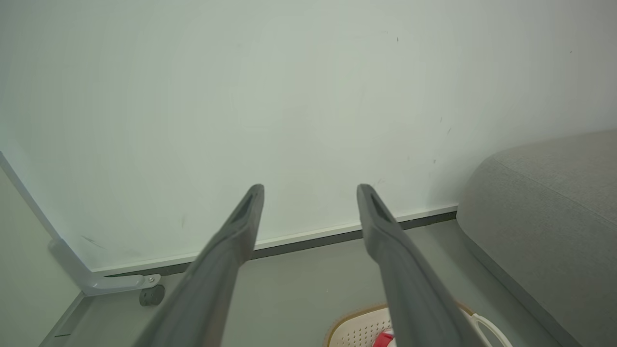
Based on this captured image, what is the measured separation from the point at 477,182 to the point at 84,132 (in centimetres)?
94.1

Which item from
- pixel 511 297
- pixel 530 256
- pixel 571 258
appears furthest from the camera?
pixel 511 297

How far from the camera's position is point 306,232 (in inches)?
29.06

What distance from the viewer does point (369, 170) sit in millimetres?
669

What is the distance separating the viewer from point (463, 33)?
53.4 cm

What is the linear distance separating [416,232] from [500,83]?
1.611 feet

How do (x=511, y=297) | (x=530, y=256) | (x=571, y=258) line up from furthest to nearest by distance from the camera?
1. (x=511, y=297)
2. (x=530, y=256)
3. (x=571, y=258)

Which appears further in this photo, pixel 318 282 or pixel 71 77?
pixel 318 282

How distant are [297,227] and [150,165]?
16.90 inches

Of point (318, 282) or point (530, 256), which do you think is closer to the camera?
point (530, 256)

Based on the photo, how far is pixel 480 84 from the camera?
60.1 centimetres

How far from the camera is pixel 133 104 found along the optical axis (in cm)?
49.2

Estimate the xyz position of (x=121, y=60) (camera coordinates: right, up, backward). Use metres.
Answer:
(-0.384, 0.252, -0.449)

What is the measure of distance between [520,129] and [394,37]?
0.510 m

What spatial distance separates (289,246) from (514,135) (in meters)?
0.776

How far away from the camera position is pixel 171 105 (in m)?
0.507

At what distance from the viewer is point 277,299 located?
0.633m

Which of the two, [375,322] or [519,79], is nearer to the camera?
[375,322]

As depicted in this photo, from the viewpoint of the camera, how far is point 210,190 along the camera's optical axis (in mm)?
618

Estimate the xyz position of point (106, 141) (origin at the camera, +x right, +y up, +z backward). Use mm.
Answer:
(-472, 100, -516)

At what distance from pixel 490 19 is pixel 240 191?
2.461 feet

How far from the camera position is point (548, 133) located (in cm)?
71.1

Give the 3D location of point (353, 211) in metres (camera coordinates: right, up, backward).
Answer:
(0.132, -0.082, -0.728)
